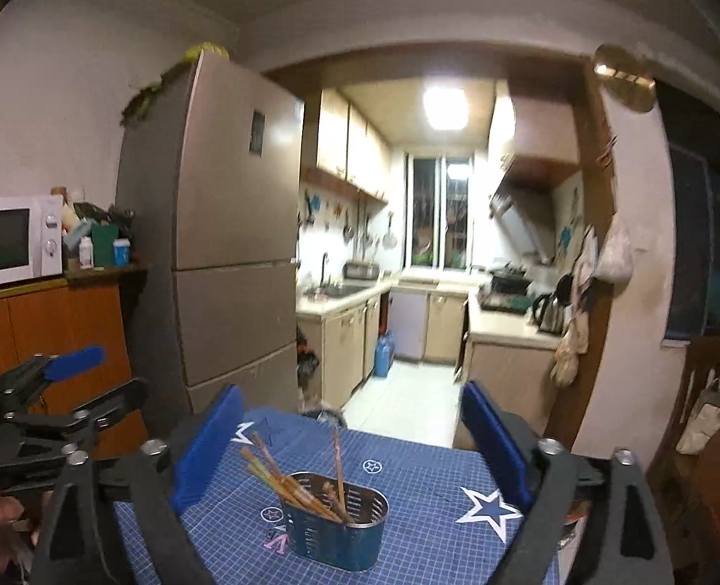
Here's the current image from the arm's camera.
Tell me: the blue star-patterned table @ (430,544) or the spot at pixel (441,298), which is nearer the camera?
blue star-patterned table @ (430,544)
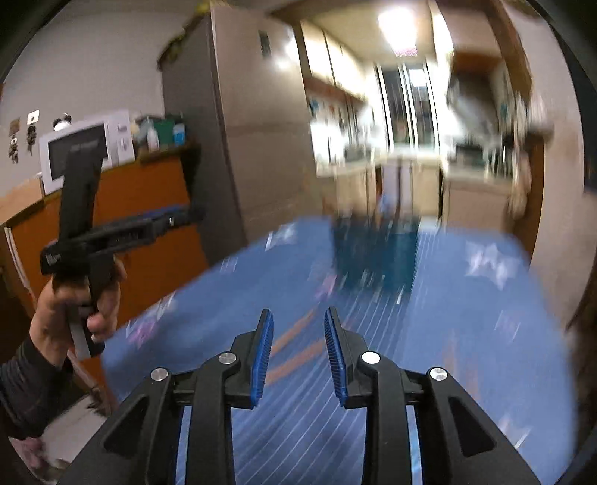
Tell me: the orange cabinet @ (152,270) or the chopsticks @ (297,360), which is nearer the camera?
chopsticks
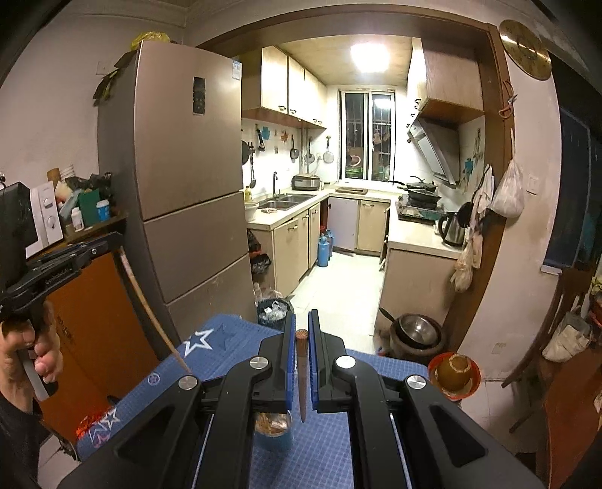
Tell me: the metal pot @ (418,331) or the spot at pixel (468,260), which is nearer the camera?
spot at pixel (468,260)
